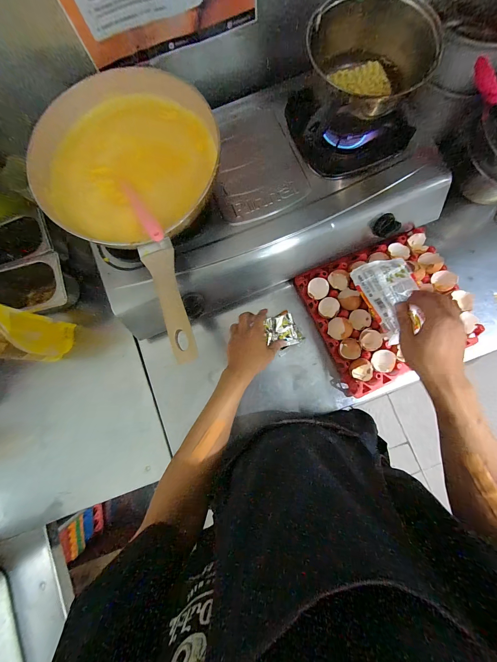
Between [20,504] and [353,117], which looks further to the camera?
[20,504]

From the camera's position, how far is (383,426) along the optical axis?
1274 millimetres

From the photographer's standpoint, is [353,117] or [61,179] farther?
[353,117]

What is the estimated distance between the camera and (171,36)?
0.435 metres

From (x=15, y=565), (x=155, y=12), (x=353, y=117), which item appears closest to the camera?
(x=155, y=12)

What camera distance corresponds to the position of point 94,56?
43.2cm

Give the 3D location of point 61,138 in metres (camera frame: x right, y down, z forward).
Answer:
(-0.298, -0.307, 0.425)

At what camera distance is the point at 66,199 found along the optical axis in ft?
1.419

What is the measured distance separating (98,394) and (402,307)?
2.092 ft

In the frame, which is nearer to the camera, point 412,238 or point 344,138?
point 344,138

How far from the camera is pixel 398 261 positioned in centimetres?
51.7

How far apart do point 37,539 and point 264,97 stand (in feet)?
3.395

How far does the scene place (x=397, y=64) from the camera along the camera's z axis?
0.456 meters

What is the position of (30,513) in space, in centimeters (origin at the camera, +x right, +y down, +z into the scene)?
(-47.2, 39.7, 57.8)

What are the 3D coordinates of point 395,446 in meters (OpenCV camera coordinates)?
(0.686, 0.537, 1.243)

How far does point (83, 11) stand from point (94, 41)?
0.032 meters

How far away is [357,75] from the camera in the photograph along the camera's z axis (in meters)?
0.472

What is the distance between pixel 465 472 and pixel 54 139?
75.6 centimetres

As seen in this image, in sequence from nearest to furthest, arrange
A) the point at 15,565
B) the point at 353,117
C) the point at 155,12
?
the point at 155,12
the point at 353,117
the point at 15,565

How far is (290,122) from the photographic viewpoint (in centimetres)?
53.4

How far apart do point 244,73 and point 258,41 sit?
0.050m

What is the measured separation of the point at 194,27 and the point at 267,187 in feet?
0.866

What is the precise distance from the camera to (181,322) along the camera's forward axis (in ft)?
1.204
